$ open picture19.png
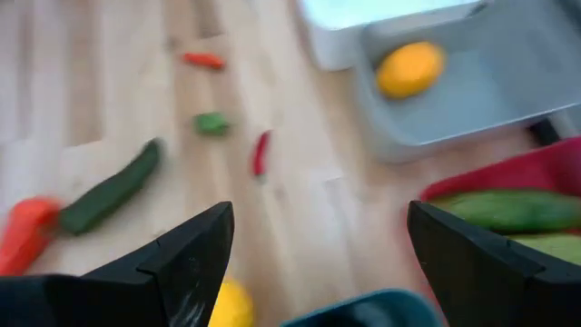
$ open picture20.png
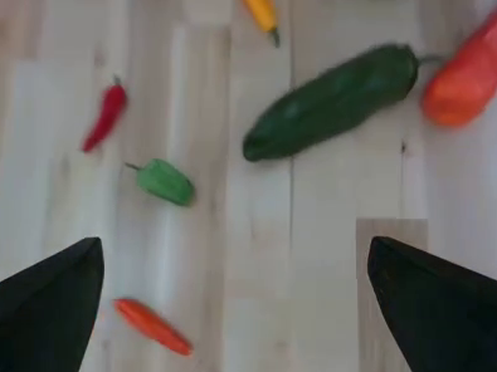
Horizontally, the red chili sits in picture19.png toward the left.
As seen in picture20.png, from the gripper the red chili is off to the left.
